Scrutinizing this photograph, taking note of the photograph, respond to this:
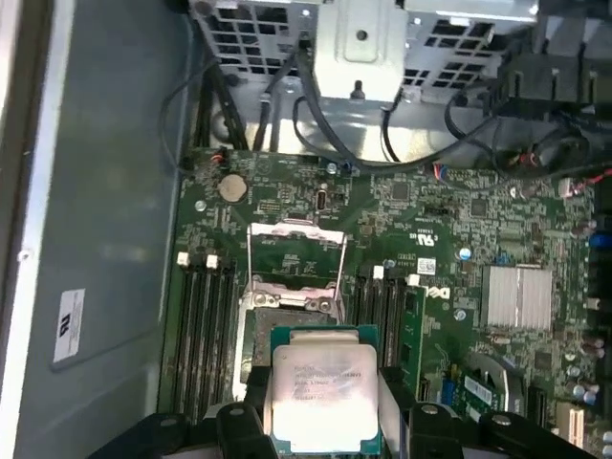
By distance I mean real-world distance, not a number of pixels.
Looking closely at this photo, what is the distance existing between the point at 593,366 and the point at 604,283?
2.35 inches

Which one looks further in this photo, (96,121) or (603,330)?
(603,330)

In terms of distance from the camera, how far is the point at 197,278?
0.895ft

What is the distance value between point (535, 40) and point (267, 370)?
223 mm

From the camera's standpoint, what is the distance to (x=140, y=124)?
215 mm

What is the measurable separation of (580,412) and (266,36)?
0.33 metres

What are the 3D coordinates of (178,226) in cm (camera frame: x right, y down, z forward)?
(-9.3, -0.6, 28.0)

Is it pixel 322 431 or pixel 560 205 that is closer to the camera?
pixel 322 431

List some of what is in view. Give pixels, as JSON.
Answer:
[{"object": "cpu cover", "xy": [294, 230]}]

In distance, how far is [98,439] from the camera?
202 mm

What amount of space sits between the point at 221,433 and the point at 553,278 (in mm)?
266

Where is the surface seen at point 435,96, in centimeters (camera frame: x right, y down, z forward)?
(10.5, -10.9, 30.0)

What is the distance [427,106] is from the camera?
29.6 cm

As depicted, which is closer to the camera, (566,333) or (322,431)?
(322,431)

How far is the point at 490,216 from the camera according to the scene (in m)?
0.28

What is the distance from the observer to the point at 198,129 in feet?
0.98

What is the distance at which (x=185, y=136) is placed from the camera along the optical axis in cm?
28.6

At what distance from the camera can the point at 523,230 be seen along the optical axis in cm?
27.4
